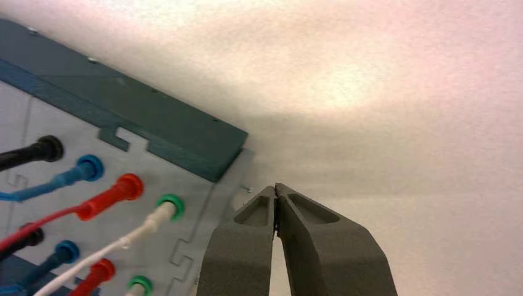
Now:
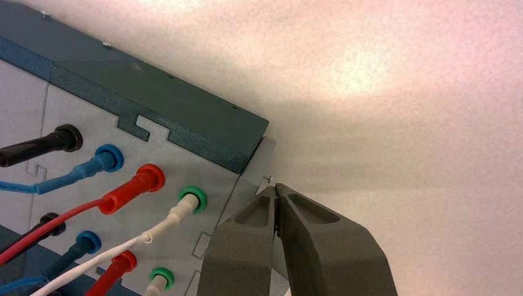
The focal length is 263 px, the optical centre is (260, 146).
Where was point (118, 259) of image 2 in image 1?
[95, 268]
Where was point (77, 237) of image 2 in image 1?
[55, 246]
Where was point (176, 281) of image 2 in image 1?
[154, 289]
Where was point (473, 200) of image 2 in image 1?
[442, 210]
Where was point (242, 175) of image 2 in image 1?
[219, 184]
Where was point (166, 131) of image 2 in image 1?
[146, 141]
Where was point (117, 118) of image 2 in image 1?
[98, 129]
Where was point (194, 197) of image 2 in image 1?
[172, 205]
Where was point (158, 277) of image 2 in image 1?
[137, 285]
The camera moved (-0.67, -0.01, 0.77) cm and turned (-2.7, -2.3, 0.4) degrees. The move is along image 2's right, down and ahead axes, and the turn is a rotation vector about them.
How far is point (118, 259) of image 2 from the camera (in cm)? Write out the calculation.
In image 1: (95, 268)
Lens distortion: small
Corrected for the turn = (95, 268) rotated by (2.7, 2.3, -0.4) degrees = (113, 252)
Disparity in y = 252 - 259 = -7 px, too small to triangulate
Depth by eye ≈ 14.0 cm
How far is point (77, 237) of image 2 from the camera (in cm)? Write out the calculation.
In image 1: (55, 246)
Lens distortion: small
Corrected for the turn = (55, 246) rotated by (2.7, 2.3, -0.4) degrees = (75, 231)
Disparity in y = 231 - 237 = -6 px, too small to triangulate
Depth by eye ≈ 14.4 cm
